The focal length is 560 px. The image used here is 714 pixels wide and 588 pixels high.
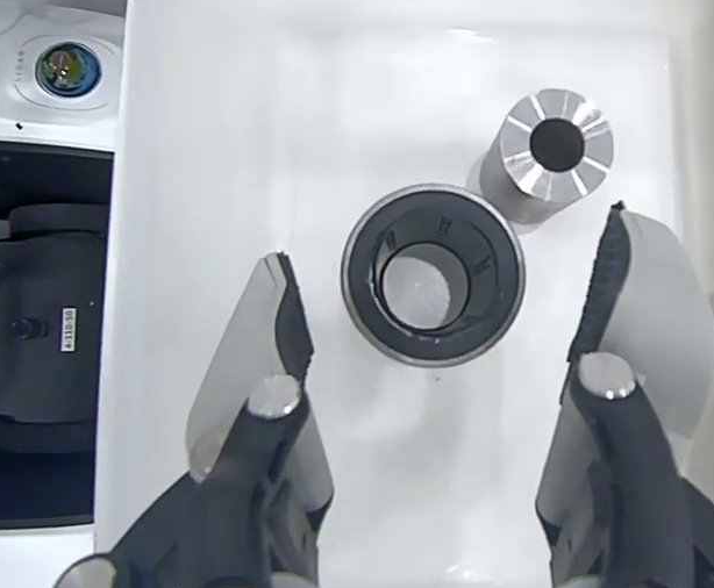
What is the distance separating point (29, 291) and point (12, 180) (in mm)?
102

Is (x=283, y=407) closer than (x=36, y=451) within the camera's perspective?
Yes

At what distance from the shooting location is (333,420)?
8.79 inches

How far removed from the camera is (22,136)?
486mm

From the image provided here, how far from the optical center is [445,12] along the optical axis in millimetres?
216

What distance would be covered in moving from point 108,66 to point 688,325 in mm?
506

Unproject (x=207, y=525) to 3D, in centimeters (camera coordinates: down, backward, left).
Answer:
(2.9, -7.6, 1.8)

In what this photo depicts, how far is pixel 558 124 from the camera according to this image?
0.167 meters

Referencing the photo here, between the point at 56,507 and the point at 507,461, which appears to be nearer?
the point at 507,461

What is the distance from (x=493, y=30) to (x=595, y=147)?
8.5cm

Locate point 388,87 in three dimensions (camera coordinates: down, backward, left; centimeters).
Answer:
(-8.4, -22.4, -1.2)

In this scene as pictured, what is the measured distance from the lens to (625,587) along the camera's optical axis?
0.059 m

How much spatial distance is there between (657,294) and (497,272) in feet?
0.203

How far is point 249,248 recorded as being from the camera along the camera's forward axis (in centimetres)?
22.7

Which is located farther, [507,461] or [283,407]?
[507,461]

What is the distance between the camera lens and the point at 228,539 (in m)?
0.073

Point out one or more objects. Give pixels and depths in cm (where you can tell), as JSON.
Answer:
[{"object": "silver slotted collet", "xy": [549, 152], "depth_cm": 16.8}, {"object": "black ring", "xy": [436, 292]}]

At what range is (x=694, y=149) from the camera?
0.204 meters
